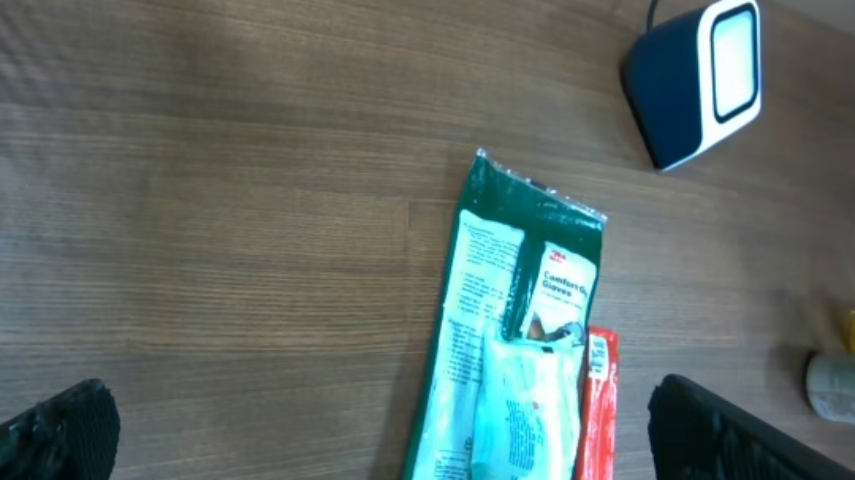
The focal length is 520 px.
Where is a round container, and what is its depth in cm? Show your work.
Pixel: (846, 377)
Edge pixels: (847, 355), (847, 422)
Apparent size = 422 − 355 = 67 px
Real size ≈ 6.2 cm
Depth = focal length × real size ÷ apparent size = 520 × 6.2 ÷ 67 = 48.1 cm
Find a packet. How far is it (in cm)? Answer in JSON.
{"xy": [526, 238], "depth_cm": 37.0}
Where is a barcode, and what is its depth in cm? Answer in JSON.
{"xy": [599, 346], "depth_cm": 39.4}
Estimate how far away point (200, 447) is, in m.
0.278
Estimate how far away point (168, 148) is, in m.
0.294
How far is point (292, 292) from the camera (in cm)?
31.1
